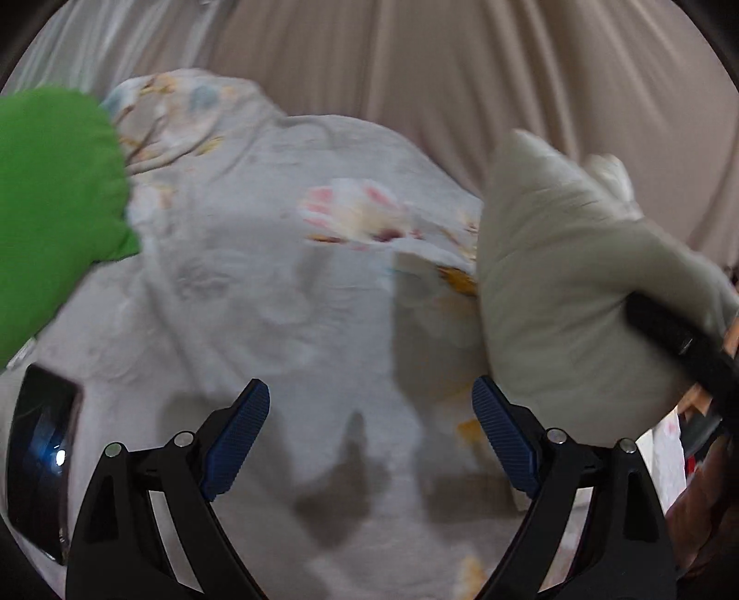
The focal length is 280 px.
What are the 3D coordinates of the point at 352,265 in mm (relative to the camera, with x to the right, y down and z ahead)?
(-21, -39, 326)

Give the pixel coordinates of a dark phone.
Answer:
(42, 466)

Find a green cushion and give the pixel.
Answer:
(51, 199)

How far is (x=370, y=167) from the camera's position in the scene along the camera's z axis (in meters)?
0.46

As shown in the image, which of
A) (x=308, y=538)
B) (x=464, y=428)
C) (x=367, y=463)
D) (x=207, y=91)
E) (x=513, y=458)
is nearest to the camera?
(x=513, y=458)

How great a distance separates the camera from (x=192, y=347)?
0.621 feet

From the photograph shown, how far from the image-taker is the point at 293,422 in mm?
181

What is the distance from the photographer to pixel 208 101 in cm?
32.8

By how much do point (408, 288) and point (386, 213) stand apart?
145mm

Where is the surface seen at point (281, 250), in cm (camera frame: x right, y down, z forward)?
(-9.7, -5.3, 30.1)

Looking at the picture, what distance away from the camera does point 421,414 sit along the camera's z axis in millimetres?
221

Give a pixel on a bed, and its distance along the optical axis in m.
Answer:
(277, 300), 0.249 m

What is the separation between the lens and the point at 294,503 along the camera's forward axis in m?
0.14

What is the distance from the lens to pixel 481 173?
535mm

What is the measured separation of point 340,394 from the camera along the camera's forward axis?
0.21 m

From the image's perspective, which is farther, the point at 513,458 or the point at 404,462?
the point at 404,462

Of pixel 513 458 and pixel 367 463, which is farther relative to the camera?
pixel 367 463

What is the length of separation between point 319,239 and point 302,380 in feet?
0.62

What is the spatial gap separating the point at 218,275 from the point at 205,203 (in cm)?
13.5
